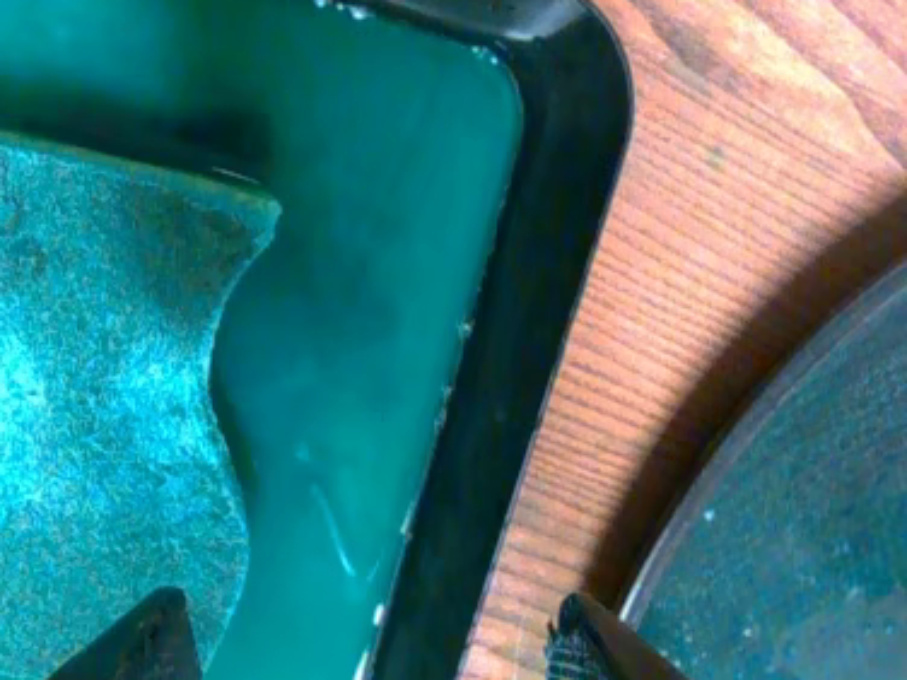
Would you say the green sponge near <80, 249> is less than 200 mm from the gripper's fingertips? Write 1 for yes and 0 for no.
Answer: 1
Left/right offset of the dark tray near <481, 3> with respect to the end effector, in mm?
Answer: Right: 25 mm.
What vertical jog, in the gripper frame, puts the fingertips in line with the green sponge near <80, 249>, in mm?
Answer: Up: 23 mm.
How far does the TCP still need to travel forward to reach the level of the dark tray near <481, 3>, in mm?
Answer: 117 mm.
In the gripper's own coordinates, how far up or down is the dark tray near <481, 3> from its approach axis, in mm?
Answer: Up: 66 mm.
